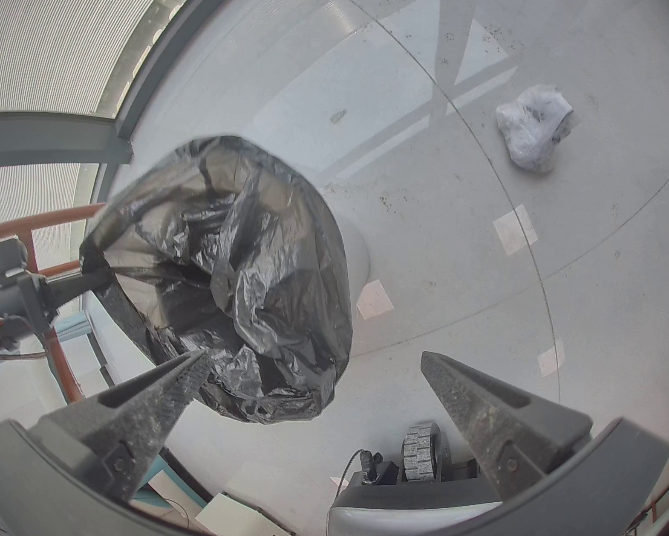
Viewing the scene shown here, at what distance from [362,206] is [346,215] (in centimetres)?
3.2

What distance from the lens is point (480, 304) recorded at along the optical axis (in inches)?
12.79

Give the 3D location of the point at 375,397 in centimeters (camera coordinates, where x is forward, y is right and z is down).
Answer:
(43.1, 8.8, 27.3)

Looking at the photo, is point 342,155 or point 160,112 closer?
point 342,155

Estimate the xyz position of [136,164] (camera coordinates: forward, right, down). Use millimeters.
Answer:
(552, -701, -357)

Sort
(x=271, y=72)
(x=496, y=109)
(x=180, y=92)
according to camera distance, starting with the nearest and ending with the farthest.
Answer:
(x=496, y=109) → (x=271, y=72) → (x=180, y=92)

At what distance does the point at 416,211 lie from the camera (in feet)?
1.073

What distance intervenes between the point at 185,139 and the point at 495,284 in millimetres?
755

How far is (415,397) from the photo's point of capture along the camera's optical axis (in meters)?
0.400

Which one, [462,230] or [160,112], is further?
[160,112]

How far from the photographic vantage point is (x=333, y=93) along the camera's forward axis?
0.312m

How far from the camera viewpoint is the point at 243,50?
0.330 metres

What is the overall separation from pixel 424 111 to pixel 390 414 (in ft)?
1.872

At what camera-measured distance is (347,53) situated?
0.283 meters

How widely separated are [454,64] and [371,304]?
42.4 centimetres

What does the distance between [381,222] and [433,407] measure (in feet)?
1.244

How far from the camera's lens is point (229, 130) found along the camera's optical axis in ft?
1.288

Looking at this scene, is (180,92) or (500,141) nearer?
(500,141)

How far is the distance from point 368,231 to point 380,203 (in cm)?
4.9

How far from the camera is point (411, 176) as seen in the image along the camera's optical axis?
0.316 m

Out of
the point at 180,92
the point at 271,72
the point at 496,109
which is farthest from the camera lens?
the point at 180,92

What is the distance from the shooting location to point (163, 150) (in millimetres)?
481

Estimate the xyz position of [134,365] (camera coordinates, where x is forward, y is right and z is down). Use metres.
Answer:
(1.030, -1.253, 0.656)
